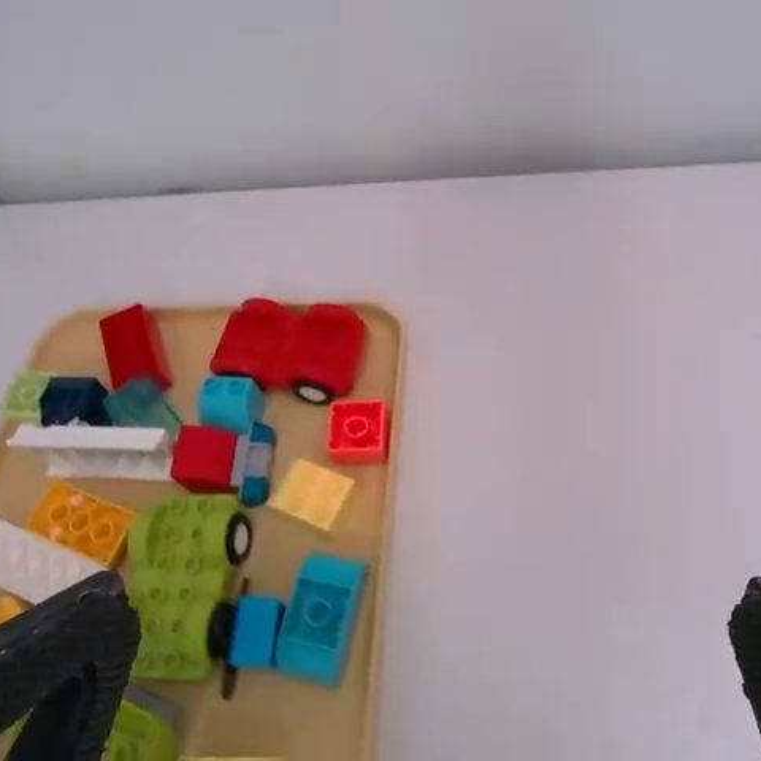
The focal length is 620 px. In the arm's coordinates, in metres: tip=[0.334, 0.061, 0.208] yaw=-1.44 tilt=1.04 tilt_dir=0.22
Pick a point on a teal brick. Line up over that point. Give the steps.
Teal brick: at (322, 615)
Spot straight below the gripper: (506, 728)
Offset right in the picture ≈ -0.086 m
Offset up in the picture ≈ 0.050 m
Picture right, in the arm's axes = (cos(yaw), sin(yaw)) = (cos(-1.44), sin(-1.44)) = (0.130, -0.991)
Picture up, in the arm's axes = (-sin(yaw), cos(yaw)) = (0.991, 0.130)
Move = offset right × picture right + offset up × picture up = -0.086 × (0.130, -0.991) + 0.050 × (0.991, 0.130) = (0.038, 0.092) m
New position = tip + move = (0.334, 0.061) + (0.038, 0.092) = (0.372, 0.153) m
Distance to move = √(0.038² + 0.092²) = 0.100 m
Lined up before the move (within 0.02 m)? 0.100 ≥ 0.02, so no
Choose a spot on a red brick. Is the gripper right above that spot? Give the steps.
Red brick: at (360, 430)
Spot straight below the gripper: (506, 728)
Offset right in the picture ≈ -0.073 m
Offset up in the picture ≈ 0.155 m
Picture right, in the arm's axes = (cos(yaw), sin(yaw)) = (cos(-1.44), sin(-1.44)) = (0.130, -0.991)
Picture up, in the arm's axes = (-sin(yaw), cos(yaw)) = (0.991, 0.130)
Move = offset right × picture right + offset up × picture up = -0.073 × (0.130, -0.991) + 0.155 × (0.991, 0.130) = (0.144, 0.092) m
New position = tip + move = (0.334, 0.061) + (0.144, 0.092) = (0.478, 0.153) m
Distance to move = √(0.144² + 0.092²) = 0.171 m
Lined up (within 0.02 m)? 0.171 ≥ 0.02, so no
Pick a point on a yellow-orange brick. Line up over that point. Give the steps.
Yellow-orange brick: at (80, 520)
Spot straight below the gripper: (506, 728)
Offset right in the picture ≈ -0.238 m
Offset up in the picture ≈ 0.107 m
Picture right, in the arm's axes = (cos(yaw), sin(yaw)) = (cos(-1.44), sin(-1.44)) = (0.130, -0.991)
Picture up, in the arm's axes = (-sin(yaw), cos(yaw)) = (0.991, 0.130)
Move = offset right × picture right + offset up × picture up = -0.238 × (0.130, -0.991) + 0.107 × (0.991, 0.130) = (0.075, 0.250) m
New position = tip + move = (0.334, 0.061) + (0.075, 0.250) = (0.409, 0.311) m
Distance to move = √(0.075² + 0.250²) = 0.261 m
Lined up before the move (within 0.02 m)? 0.261 ≥ 0.02, so no
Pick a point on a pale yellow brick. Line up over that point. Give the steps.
Pale yellow brick: at (313, 497)
Spot straight below the gripper: (506, 728)
Offset right in the picture ≈ -0.097 m
Offset up in the picture ≈ 0.114 m
Picture right, in the arm's axes = (cos(yaw), sin(yaw)) = (cos(-1.44), sin(-1.44)) = (0.130, -0.991)
Picture up, in the arm's axes = (-sin(yaw), cos(yaw)) = (0.991, 0.130)
Move = offset right × picture right + offset up × picture up = -0.097 × (0.130, -0.991) + 0.114 × (0.991, 0.130) = (0.100, 0.111) m
New position = tip + move = (0.334, 0.061) + (0.100, 0.111) = (0.434, 0.172) m
Distance to move = √(0.100² + 0.111²) = 0.149 m
Lined up before the move (within 0.02 m)? 0.149 ≥ 0.02, so no
